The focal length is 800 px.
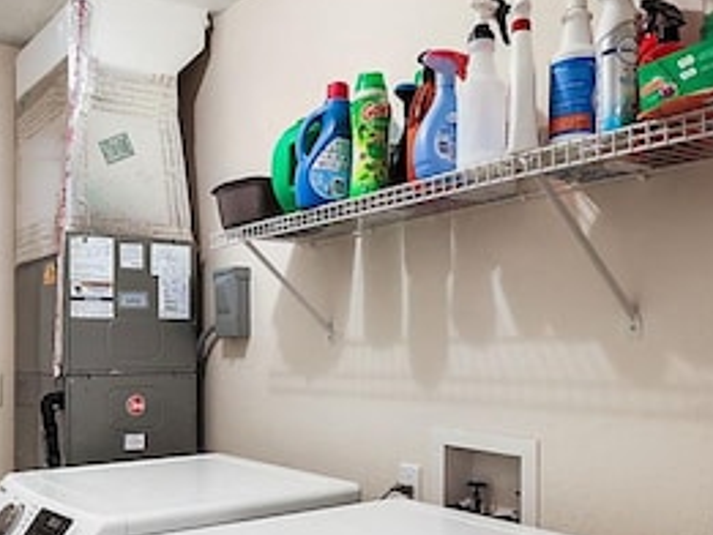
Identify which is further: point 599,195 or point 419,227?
point 419,227

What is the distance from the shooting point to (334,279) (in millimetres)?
2141

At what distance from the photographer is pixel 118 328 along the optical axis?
7.89 feet

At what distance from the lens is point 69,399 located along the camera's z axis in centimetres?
230

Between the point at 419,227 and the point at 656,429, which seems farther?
the point at 419,227

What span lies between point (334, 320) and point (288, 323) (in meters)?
0.21

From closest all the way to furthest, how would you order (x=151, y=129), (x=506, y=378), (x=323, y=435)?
(x=506, y=378) → (x=323, y=435) → (x=151, y=129)

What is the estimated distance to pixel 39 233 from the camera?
2.62m

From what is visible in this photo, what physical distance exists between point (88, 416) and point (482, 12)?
1.56m

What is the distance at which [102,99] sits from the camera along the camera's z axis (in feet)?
8.23

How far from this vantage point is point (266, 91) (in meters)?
2.48

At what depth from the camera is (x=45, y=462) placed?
2.37 metres

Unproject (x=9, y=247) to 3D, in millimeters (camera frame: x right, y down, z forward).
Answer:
(-1280, -68, 2877)

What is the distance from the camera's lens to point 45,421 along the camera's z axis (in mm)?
2347

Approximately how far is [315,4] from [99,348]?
3.80ft

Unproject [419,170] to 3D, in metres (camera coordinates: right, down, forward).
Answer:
(0.11, -0.18, 1.61)

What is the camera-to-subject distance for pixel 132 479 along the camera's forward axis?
1834 millimetres

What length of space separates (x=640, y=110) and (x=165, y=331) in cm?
167

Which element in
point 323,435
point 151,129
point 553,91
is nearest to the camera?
point 553,91

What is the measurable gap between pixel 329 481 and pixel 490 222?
0.67 m

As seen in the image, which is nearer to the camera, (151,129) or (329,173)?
(329,173)

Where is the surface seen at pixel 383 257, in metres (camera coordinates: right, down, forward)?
(0.06, -0.01, 2.01)

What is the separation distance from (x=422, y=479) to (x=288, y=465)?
54 cm
